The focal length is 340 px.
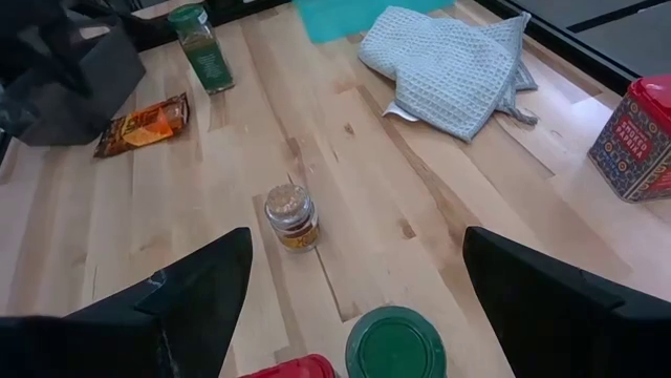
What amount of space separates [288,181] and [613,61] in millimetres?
380

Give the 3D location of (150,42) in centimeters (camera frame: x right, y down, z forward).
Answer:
(-33.1, -25.9, 60.3)

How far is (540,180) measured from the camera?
0.316m

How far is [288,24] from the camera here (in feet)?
1.881

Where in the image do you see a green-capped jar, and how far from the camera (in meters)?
[395, 341], 0.153 meters

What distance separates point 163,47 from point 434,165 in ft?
1.742

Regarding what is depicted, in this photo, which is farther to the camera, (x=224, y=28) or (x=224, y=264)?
(x=224, y=28)

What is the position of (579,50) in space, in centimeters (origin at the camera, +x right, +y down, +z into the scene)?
(28.5, -15.9, 39.2)

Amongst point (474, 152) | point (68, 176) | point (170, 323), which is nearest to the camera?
point (170, 323)

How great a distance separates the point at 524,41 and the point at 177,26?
443 millimetres

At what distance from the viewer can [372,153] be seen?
36.9 centimetres

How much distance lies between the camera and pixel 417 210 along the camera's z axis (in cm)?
31.8

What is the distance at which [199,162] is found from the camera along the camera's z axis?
40.4 cm

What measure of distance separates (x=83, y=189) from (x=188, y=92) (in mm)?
191

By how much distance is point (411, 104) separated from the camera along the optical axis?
0.378m

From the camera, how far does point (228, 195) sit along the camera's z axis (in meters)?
0.365

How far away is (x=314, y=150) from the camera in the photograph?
0.386m

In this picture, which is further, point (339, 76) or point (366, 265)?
point (339, 76)
